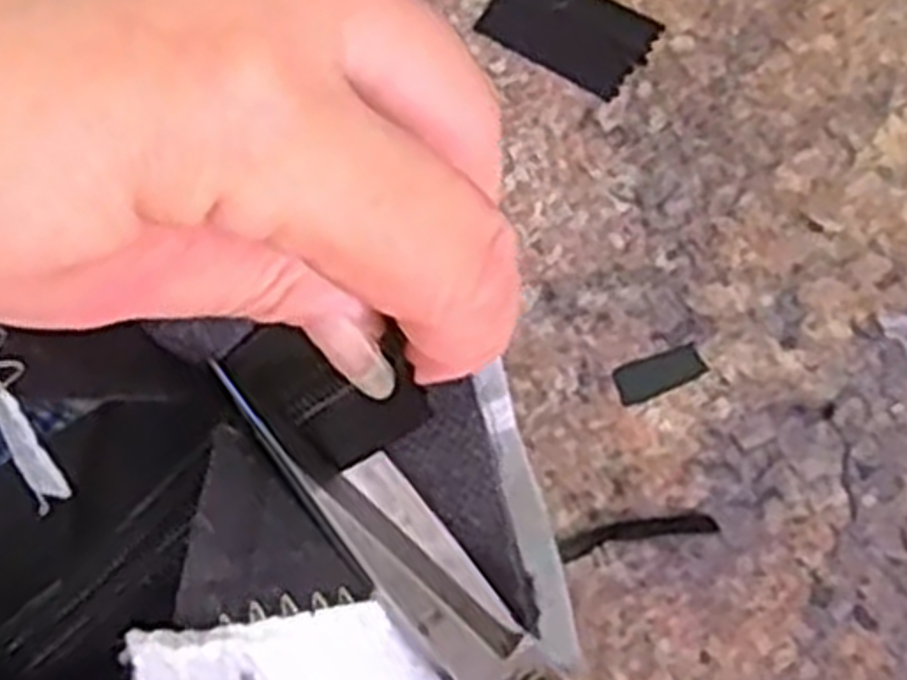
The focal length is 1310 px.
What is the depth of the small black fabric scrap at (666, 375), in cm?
35.5
